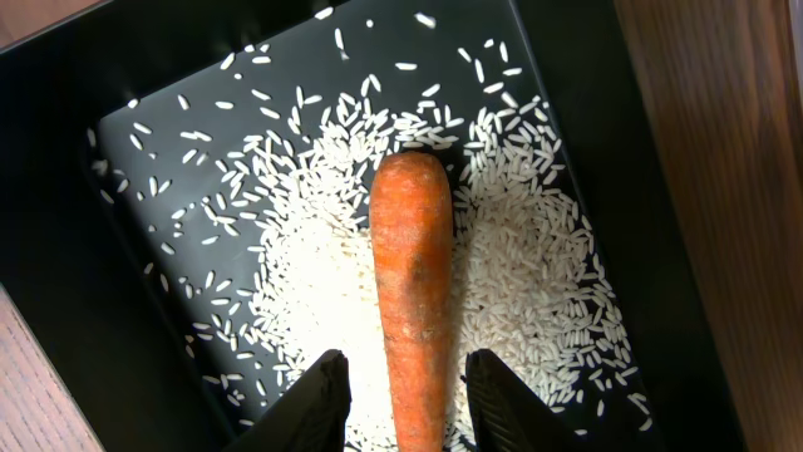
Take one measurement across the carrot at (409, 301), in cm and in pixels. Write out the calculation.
Physical size ≈ 2.3 cm
Edge pixels: (378, 302), (446, 301)
Apparent size = √((446 - 378)² + (302 - 301)²) = 68 px
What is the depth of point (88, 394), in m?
0.128
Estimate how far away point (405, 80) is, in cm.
14.3
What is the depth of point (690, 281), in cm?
11.6
